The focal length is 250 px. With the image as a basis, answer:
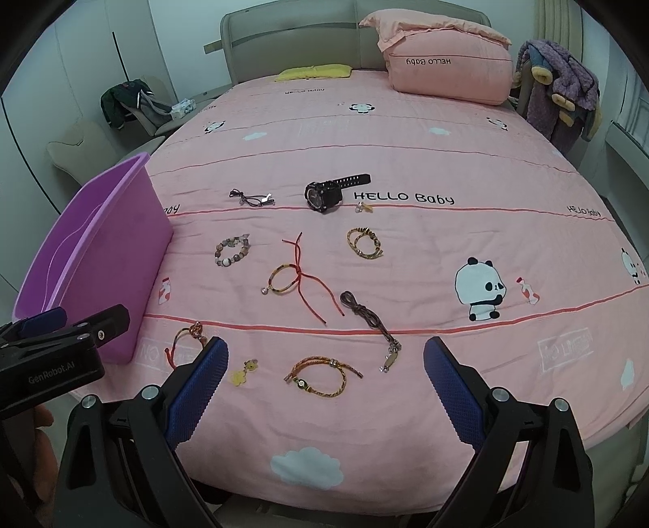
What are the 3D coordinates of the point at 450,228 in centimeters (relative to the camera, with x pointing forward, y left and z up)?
(38.9, -21.4, 8.4)

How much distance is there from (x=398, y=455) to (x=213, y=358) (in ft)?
0.758

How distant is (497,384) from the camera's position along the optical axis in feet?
0.758

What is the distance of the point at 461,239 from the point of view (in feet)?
1.227

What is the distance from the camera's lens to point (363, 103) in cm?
79.3

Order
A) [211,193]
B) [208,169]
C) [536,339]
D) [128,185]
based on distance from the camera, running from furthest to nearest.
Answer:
[208,169] → [211,193] → [128,185] → [536,339]

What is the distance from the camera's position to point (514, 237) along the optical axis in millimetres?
364

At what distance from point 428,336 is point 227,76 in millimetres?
2283

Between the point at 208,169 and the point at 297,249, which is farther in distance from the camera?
the point at 208,169

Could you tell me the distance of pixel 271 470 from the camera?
0.699 feet

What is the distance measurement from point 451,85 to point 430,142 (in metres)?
0.593

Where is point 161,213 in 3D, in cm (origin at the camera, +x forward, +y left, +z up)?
(40.3, 32.6, 12.7)

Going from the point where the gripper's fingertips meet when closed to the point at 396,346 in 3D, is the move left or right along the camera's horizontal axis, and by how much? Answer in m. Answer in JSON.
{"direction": "right", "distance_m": 0.081}

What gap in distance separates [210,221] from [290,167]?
0.727ft

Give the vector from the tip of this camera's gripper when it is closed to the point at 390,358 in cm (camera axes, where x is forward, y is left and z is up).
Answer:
(14.2, -7.3, -5.6)

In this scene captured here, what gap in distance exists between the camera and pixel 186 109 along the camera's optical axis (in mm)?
1110

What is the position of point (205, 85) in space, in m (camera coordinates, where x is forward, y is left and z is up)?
(1.478, 1.036, 1.654)

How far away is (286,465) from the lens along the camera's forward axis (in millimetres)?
215

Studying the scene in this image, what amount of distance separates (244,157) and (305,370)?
0.583 metres

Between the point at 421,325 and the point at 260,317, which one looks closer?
the point at 421,325

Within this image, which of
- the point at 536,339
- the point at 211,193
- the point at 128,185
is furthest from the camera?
the point at 211,193

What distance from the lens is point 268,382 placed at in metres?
0.271

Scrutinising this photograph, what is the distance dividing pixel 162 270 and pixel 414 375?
1.463 ft

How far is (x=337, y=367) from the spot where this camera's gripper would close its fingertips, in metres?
0.158

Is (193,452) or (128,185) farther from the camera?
(128,185)

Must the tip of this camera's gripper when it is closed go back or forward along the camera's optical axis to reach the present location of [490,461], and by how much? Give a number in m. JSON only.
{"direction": "back", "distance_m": 0.089}

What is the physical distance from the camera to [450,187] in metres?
0.456
